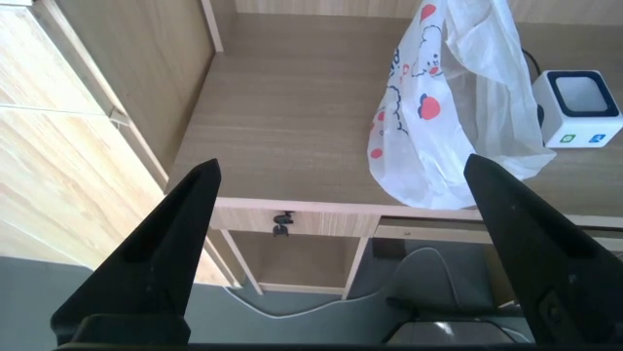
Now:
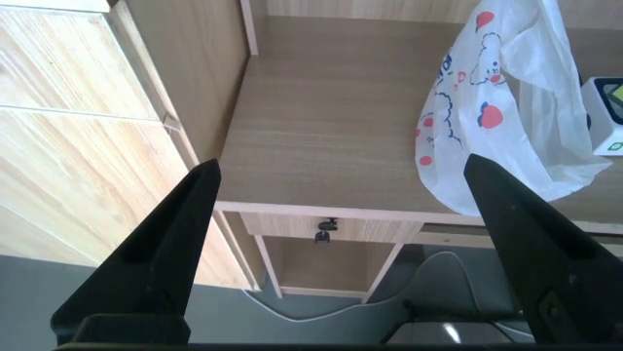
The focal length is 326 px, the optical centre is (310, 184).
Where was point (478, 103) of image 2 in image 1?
[417, 95]
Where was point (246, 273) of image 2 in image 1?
[223, 269]
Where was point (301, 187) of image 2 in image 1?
[254, 181]
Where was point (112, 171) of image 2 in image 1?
[71, 166]
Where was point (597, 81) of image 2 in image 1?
[550, 74]
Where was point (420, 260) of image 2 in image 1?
[400, 256]
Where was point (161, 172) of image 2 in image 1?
[117, 167]
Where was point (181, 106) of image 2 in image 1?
[129, 101]
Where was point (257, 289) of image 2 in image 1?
[238, 285]
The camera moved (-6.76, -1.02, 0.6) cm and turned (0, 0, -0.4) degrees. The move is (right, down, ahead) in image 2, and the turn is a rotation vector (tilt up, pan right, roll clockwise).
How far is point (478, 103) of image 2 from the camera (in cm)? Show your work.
Same point in image 1: (417, 95)
Lens distortion: small
Corrected for the turn = (417, 95) rotated by (0, 0, 0.4) degrees = (418, 96)
Shift in x = 418 - 478 = -60 px
Pixels from centre = 418 - 310 = 108 px
Depth = (focal length × move right - pixels from centre × move ahead) / shift = (326 × (-6.76) - 108 × 0.6) / (-60) = (-2203.76 - 64.8) / (-60) = -2268.56 / (-60) = 37.8 cm
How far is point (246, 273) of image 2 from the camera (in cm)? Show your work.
Same point in image 1: (223, 269)
Lens distortion: small
Corrected for the turn = (223, 269) rotated by (0, 0, 0.4) degrees = (222, 268)
Shift in x = 222 - 246 = -24 px
Pixels from centre = 222 - 310 = -88 px
Depth = (focal length × move right - pixels from centre × move ahead) / shift = (326 × (-6.76) - (-88) × 0.6) / (-24) = (-2203.76 - (-52.8)) / (-24) = -2150.96 / (-24) = 89.6 cm
